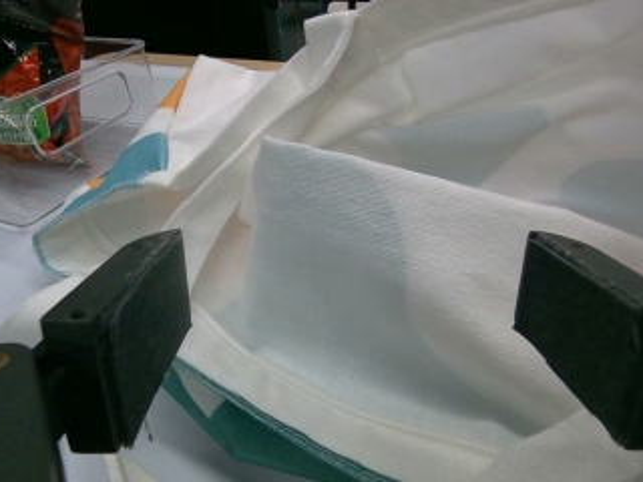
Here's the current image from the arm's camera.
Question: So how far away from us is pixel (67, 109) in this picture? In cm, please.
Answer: 33.2 centimeters

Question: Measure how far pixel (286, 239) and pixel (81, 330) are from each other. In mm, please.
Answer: 102 millimeters

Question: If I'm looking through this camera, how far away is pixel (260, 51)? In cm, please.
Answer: 151.0 centimeters

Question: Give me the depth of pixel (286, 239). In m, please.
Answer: 0.162 meters

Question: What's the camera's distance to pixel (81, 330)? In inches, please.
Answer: 2.5 inches

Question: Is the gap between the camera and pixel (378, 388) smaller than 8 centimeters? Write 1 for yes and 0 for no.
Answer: 0

